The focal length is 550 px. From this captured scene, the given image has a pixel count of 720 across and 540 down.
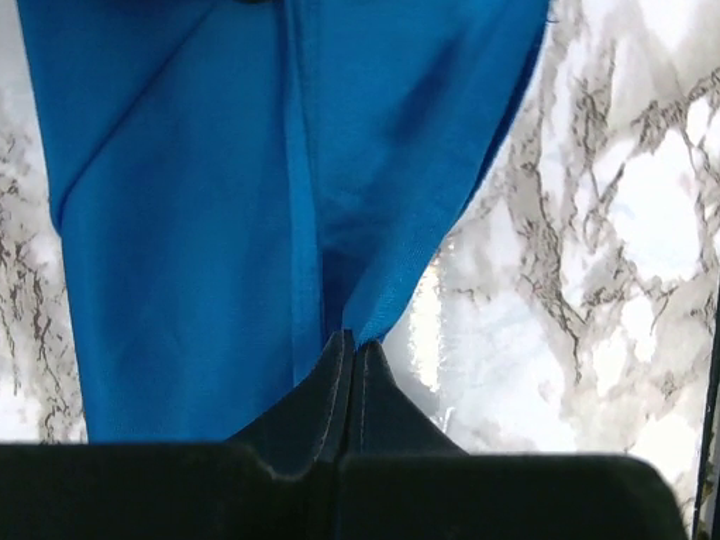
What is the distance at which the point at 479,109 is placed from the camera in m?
0.185

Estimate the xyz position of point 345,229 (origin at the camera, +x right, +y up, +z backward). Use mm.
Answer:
(-5, 14, -185)

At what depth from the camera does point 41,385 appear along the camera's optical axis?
182mm

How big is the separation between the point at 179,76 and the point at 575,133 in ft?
0.447

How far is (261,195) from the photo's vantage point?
181 millimetres

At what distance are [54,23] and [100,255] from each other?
0.226 ft

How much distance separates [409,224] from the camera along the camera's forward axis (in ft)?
0.579

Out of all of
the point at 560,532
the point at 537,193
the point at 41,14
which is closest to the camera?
the point at 560,532

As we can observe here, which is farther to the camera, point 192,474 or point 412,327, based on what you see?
point 412,327

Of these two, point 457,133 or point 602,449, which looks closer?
point 457,133

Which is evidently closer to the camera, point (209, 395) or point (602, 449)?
point (209, 395)

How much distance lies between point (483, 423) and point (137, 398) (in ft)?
0.408

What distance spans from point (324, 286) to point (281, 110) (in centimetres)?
5.8

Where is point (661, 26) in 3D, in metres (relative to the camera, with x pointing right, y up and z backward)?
(0.110, 0.089, -0.197)

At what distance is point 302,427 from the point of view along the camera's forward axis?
0.085 meters

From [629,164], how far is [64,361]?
0.210 metres

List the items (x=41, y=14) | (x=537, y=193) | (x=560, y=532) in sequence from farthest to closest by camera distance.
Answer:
(x=537, y=193)
(x=41, y=14)
(x=560, y=532)

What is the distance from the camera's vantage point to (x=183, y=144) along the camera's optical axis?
0.175 metres

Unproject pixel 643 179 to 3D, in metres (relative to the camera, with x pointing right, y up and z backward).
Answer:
(0.107, 0.034, -0.204)

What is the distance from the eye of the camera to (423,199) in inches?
7.10

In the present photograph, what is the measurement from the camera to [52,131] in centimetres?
17.0

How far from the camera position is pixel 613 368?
0.214m

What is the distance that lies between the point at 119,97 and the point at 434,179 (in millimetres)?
101
